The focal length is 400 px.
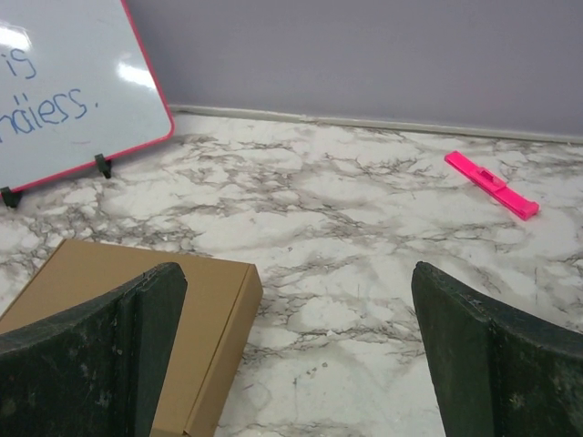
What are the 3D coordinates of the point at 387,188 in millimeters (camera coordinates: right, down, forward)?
(145, -46, 588)

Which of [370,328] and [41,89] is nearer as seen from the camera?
[370,328]

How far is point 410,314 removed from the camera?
1.460ft

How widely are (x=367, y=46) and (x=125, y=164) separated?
461 millimetres

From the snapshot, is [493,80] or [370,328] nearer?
[370,328]

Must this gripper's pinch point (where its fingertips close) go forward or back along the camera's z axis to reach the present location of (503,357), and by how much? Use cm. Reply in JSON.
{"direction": "back", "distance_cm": 7.3}

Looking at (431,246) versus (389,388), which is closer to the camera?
(389,388)

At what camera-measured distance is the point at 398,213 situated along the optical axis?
0.551 metres

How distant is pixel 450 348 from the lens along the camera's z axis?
10.5 centimetres

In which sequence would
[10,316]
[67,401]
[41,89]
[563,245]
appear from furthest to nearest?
[41,89] > [563,245] > [10,316] > [67,401]

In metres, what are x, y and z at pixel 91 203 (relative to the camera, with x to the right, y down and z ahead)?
(-0.323, -0.024, 0.652)

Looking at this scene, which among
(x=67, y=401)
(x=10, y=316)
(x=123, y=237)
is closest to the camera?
(x=67, y=401)

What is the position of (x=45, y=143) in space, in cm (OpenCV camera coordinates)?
(-40.6, -12.4, 66.7)

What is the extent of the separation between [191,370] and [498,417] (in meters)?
0.340

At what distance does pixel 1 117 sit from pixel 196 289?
0.488 metres

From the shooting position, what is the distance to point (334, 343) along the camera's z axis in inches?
17.09

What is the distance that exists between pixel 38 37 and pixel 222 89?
0.304m

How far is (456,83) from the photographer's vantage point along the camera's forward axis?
0.627m

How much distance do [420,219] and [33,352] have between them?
1.696ft

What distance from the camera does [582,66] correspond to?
21.68 inches

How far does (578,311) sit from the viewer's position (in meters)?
0.418

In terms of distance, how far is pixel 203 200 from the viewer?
0.622 metres

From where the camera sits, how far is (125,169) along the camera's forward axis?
2.303ft

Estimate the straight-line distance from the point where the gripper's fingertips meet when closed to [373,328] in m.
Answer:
0.322

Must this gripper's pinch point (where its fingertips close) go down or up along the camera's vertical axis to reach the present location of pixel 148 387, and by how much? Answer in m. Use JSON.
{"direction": "down", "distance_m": 0.030}

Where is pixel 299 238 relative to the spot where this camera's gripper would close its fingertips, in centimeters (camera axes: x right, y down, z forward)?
(0.9, 0.7, 39.5)

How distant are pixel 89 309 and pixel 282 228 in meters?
0.463
